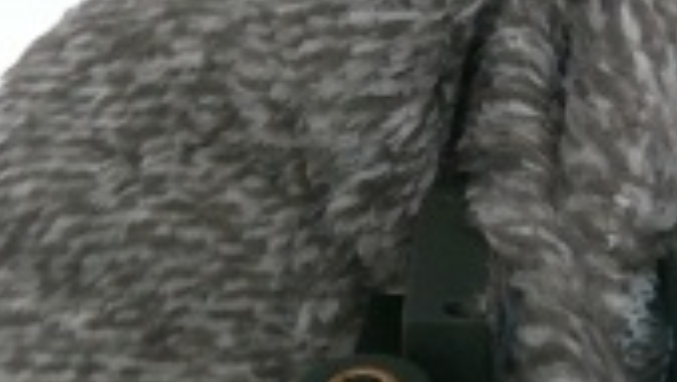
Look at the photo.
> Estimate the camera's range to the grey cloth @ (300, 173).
The depth is 96 millimetres.
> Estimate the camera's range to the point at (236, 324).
The depth is 97 millimetres.
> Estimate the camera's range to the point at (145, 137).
The depth is 102 millimetres.
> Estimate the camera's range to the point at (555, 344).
The depth is 72 millimetres.
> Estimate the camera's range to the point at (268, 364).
The depth is 95 millimetres.
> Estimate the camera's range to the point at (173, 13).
The depth is 101 millimetres.
